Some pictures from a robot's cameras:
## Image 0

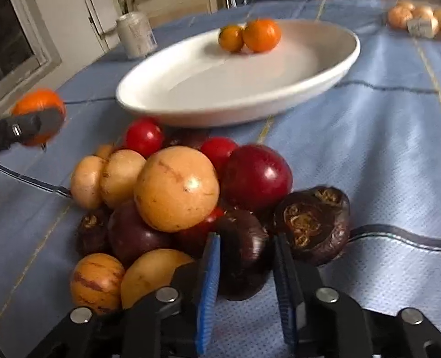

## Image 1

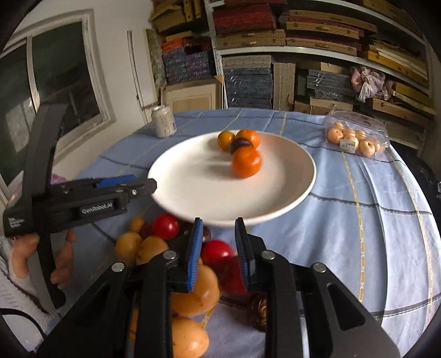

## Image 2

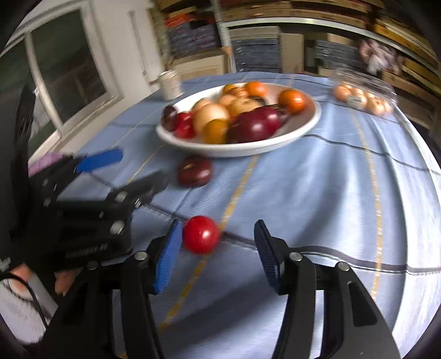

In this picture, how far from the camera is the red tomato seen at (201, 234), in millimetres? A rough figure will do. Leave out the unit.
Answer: 121
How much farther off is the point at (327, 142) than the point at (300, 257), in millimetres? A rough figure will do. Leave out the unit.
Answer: 123
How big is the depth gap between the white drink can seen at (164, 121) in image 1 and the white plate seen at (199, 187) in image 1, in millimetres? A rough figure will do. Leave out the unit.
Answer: 182
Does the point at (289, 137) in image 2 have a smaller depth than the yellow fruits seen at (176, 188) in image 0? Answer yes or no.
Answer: no
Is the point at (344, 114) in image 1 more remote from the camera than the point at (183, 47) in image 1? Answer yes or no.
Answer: no
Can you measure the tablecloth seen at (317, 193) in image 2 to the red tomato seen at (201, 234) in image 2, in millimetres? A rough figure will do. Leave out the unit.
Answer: 117
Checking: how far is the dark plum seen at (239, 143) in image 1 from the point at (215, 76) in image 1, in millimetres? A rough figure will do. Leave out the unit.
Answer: 1203
